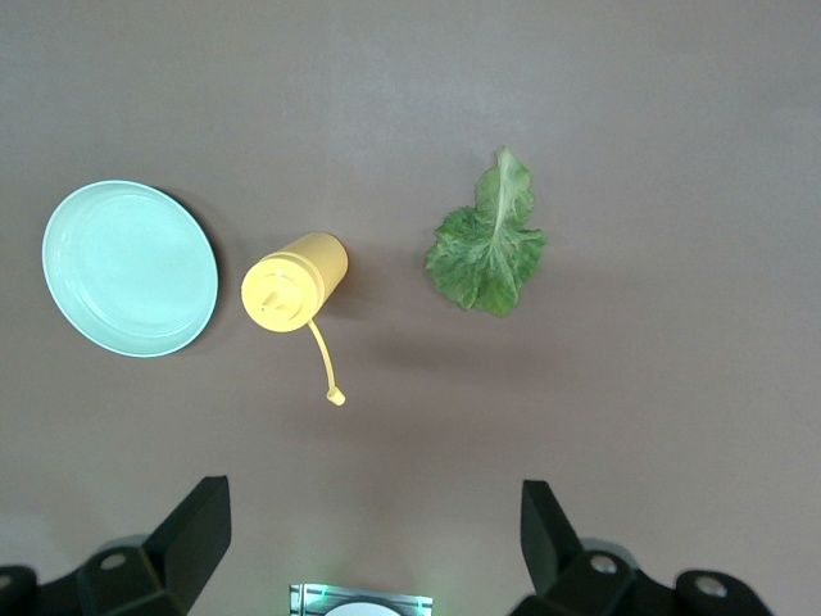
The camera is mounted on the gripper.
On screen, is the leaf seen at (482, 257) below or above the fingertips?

above

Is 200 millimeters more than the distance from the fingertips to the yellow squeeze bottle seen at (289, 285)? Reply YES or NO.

NO

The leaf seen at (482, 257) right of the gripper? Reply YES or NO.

YES

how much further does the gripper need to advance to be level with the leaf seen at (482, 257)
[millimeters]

376 millimeters

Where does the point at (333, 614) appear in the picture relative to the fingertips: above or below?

below

